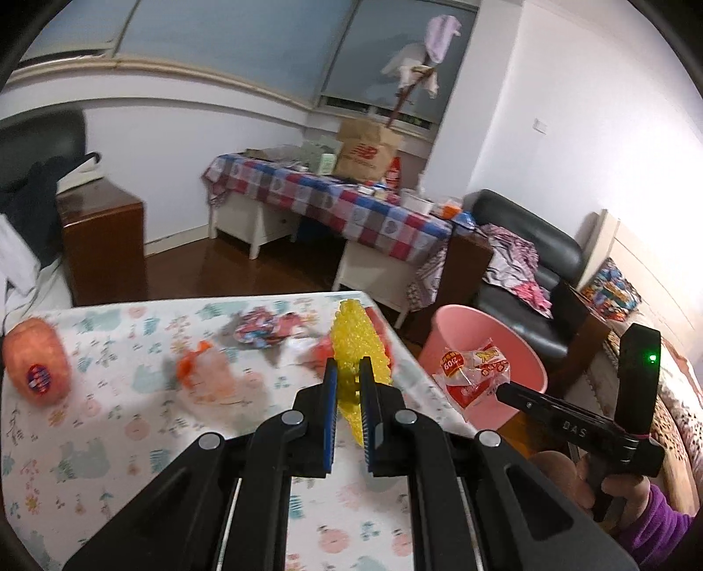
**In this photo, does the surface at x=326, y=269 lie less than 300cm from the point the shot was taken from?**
Yep

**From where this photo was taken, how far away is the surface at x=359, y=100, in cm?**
157.9

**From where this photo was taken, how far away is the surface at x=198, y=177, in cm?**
123.1

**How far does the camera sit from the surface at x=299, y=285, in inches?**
54.4

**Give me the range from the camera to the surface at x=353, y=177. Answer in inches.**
54.3

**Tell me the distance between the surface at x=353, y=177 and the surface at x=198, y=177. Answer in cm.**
87.4

